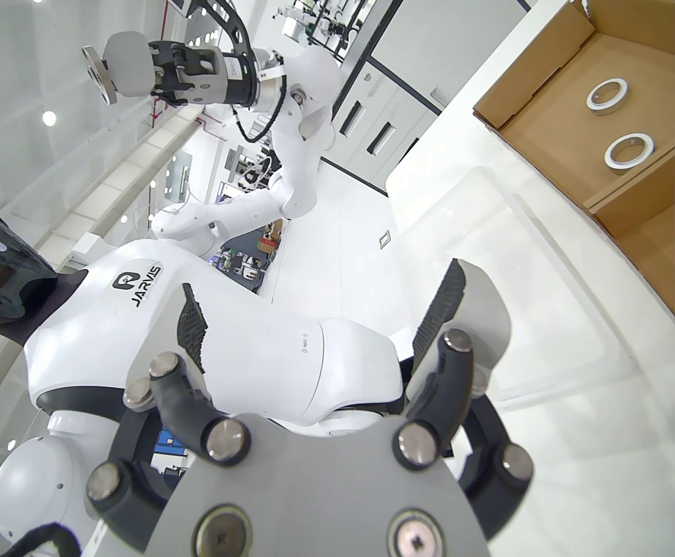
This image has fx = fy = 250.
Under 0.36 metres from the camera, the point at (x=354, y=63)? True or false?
false
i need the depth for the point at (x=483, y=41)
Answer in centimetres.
70.9
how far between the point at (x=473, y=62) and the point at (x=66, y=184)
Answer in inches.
223.6
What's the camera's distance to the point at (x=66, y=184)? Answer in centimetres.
390.9
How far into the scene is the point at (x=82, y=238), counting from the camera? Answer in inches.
148.7
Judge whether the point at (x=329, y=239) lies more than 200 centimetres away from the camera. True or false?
true
